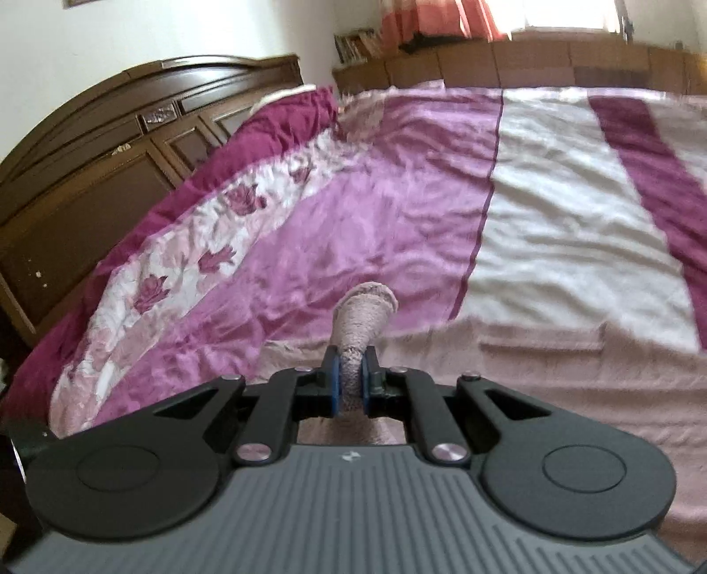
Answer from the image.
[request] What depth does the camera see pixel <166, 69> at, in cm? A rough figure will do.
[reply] 101 cm
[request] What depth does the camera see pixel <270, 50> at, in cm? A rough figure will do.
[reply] 161 cm
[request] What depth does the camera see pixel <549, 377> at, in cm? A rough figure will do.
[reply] 25 cm
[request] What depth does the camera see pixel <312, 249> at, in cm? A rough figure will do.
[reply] 57 cm
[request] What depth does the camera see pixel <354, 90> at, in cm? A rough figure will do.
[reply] 219 cm
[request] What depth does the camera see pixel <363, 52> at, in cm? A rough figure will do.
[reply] 217 cm
